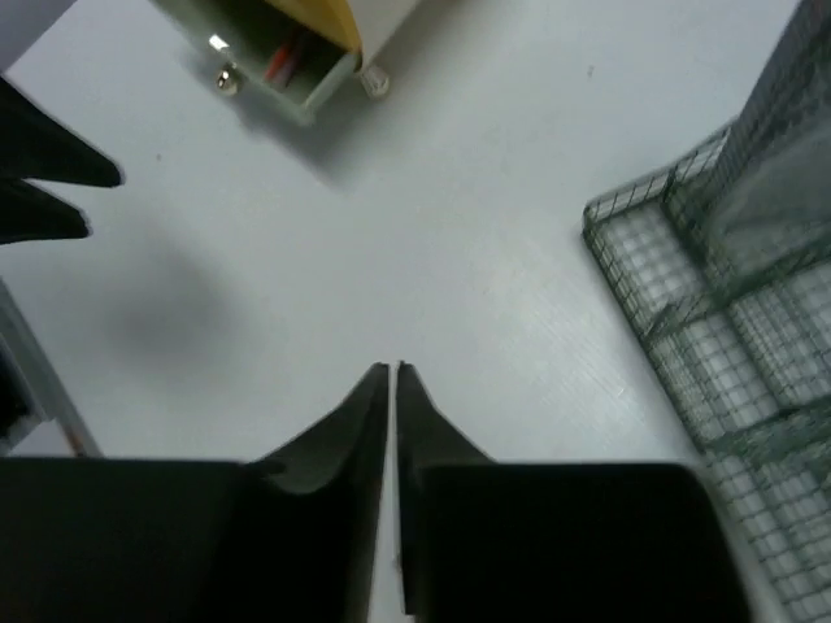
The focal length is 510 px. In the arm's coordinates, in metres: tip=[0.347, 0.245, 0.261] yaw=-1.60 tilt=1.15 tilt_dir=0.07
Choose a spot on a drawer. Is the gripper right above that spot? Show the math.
Drawer: at (243, 31)
Going straight down, the gripper lands at: (480, 421)
Error right in the image ~ -0.184 m
Error up in the image ~ 0.320 m
Image right, in the arm's axes = (cos(yaw), sin(yaw)) = (cos(-1.60), sin(-1.60)) = (-0.029, -1.000)
Image up, in the arm's axes = (-sin(yaw), cos(yaw)) = (1.000, -0.029)
Move = error right * image right + error up * image up = -0.184 * (-0.029, -1.000) + 0.320 * (1.000, -0.029) = (0.325, 0.175) m
New position = tip + move = (0.347, 0.245) + (0.325, 0.175) = (0.672, 0.420) m
Distance to move = sqrt(0.325**2 + 0.175**2) = 0.369 m
Lined up (within 0.02 m)? 0.369 >= 0.02, so no
